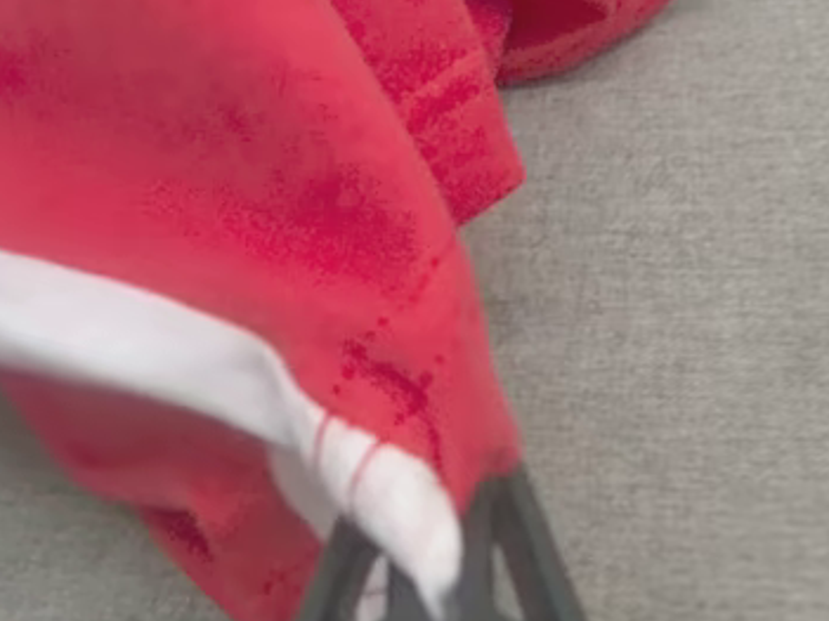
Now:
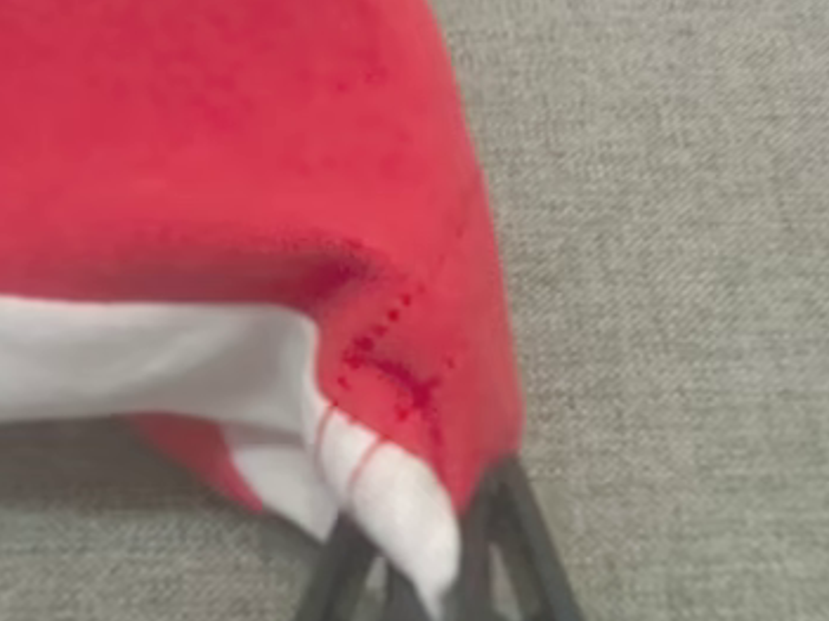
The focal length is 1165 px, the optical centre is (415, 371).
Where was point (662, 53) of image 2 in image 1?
out of view
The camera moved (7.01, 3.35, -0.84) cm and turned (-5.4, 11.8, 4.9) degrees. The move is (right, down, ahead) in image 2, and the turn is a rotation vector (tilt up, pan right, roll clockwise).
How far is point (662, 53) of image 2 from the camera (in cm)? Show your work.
In image 1: out of view, so can't triangulate
Depth by eye ≈ 16.4 cm
